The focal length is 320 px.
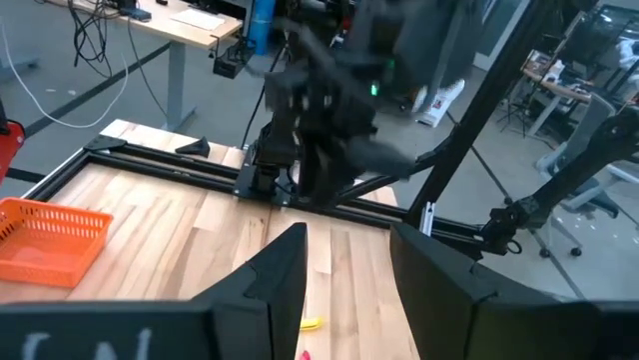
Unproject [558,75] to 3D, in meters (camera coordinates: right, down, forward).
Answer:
(3.421, -1.554, 4.629)

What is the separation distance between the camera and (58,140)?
1.96 metres

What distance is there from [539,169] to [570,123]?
2.81 meters

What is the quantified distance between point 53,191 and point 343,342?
1.915ft

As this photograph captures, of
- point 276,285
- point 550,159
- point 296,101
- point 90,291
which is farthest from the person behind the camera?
point 550,159

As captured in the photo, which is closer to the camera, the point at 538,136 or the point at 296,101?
the point at 296,101

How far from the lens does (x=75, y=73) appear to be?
260.9cm

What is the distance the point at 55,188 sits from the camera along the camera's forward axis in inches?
23.19

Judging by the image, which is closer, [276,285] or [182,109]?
[276,285]

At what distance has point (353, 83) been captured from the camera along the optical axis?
272mm

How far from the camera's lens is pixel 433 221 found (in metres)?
0.83

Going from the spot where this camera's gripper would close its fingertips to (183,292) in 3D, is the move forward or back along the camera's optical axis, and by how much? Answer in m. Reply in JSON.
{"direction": "forward", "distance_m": 0.405}

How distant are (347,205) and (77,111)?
7.693 feet

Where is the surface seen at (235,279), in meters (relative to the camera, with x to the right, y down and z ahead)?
(-0.018, 0.020, 0.066)

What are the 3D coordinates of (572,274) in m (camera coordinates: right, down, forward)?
(1.905, 0.695, 2.433)

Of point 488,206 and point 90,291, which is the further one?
point 488,206

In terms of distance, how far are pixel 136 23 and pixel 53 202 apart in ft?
4.76

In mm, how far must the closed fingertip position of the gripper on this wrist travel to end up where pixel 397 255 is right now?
18

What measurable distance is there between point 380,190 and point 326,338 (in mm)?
481

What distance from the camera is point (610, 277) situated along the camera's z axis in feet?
8.34

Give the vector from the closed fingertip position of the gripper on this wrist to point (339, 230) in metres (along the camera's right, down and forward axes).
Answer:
(0.031, 0.089, 0.632)

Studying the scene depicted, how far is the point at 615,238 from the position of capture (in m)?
3.10

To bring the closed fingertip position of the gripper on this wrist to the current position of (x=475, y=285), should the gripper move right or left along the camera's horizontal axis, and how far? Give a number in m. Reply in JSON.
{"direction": "right", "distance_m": 0.021}

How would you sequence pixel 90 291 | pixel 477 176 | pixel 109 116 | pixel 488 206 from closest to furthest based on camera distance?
pixel 90 291 < pixel 109 116 < pixel 488 206 < pixel 477 176

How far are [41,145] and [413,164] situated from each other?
237.0cm

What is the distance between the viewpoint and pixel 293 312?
0.08m

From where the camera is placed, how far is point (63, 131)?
2.03 metres
